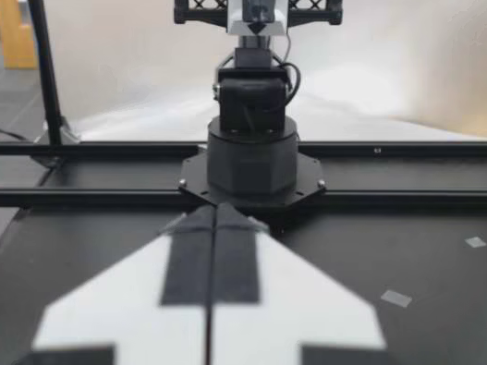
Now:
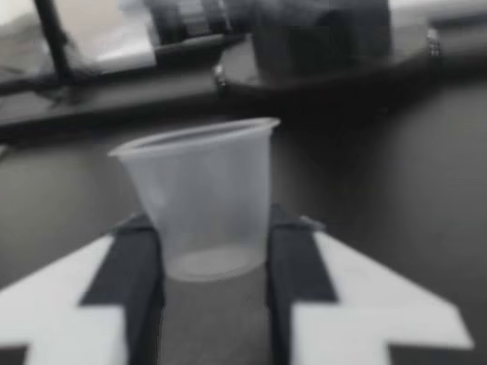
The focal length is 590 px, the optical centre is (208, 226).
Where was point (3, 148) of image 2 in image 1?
[18, 210]
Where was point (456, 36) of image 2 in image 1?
[339, 174]
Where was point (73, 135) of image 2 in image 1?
[73, 209]
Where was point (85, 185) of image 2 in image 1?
[92, 257]
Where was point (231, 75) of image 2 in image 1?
[190, 187]
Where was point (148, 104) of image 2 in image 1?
[129, 195]
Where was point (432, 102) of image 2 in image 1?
[315, 228]
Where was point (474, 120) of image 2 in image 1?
[336, 248]
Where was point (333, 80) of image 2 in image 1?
[257, 207]
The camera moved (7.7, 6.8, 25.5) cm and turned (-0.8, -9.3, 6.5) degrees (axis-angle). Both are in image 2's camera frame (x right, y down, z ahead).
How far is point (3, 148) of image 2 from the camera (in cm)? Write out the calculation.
Same point in image 1: (18, 210)
Lens distortion: small
Corrected for the turn = (18, 210) rotated by (0.8, 9.3, -6.5) degrees = (118, 218)
Disparity in x = 118 - 3 = 115 px
Pixels from centre = 118 - 208 = -90 px
Depth = (focal length * move right - pixels from centre * move ahead) / disparity = (590 * 7.7 - (-90) * 25.5) / 115 = (4543 - (-2295)) / 115 = 6838 / 115 = 59.5 cm
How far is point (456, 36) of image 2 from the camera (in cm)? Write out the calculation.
Same point in image 1: (339, 174)
Lens distortion: small
Corrected for the turn = (339, 174) rotated by (0.8, 9.3, -6.5) degrees = (437, 142)
Disparity in y = 142 - 36 = 106 px
Pixels from centre = 142 - 226 = -84 px
Depth = (focal length * move down - pixels from centre * move ahead) / disparity = (590 * 6.8 - (-84) * 25.5) / 106 = (4012 - (-2142)) / 106 = 6154 / 106 = 58.1 cm
